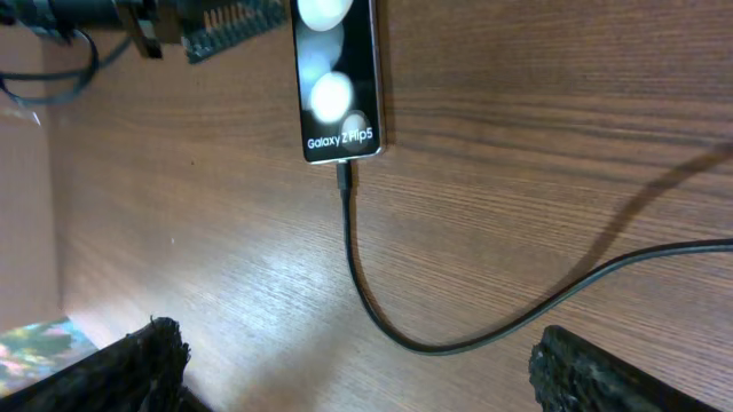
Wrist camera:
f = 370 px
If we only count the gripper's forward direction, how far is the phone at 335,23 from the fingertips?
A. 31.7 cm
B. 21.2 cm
B
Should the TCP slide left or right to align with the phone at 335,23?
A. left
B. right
A
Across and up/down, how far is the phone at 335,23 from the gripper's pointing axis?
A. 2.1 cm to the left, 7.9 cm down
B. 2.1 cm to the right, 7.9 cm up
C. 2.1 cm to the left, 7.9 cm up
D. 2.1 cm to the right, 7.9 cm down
C
